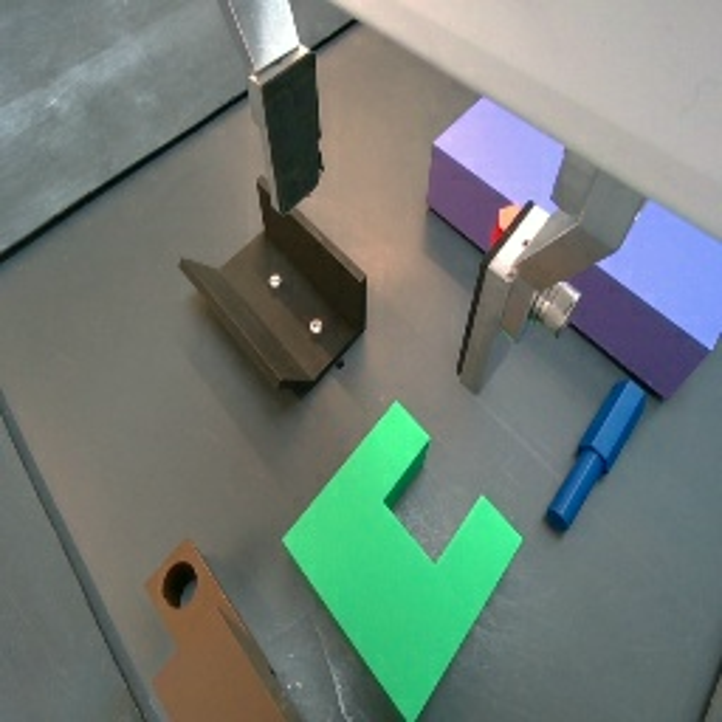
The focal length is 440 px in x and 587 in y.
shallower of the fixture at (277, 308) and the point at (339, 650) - The point at (339, 650)
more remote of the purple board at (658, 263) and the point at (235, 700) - The purple board at (658, 263)
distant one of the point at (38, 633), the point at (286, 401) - The point at (286, 401)
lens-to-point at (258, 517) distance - 291mm
